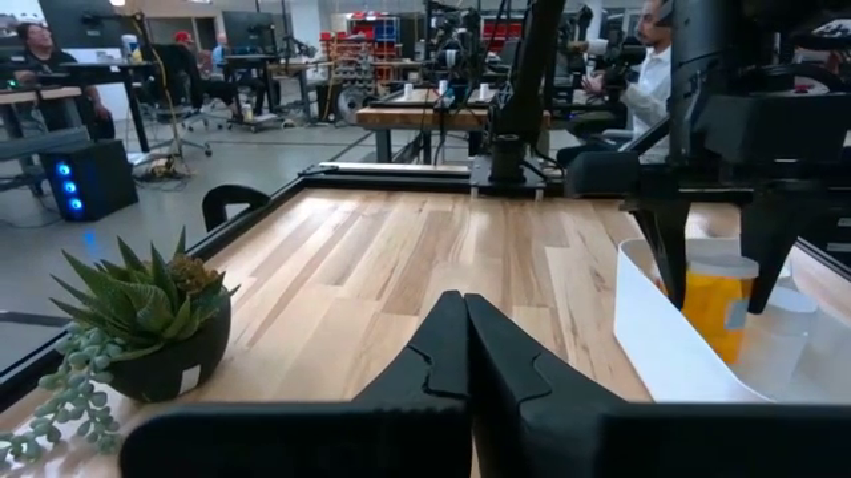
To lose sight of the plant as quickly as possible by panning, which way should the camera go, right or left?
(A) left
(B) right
(B) right
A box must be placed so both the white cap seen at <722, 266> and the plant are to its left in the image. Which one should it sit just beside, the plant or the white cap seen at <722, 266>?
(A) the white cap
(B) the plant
(A) the white cap
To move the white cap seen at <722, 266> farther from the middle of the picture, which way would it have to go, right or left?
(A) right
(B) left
(A) right
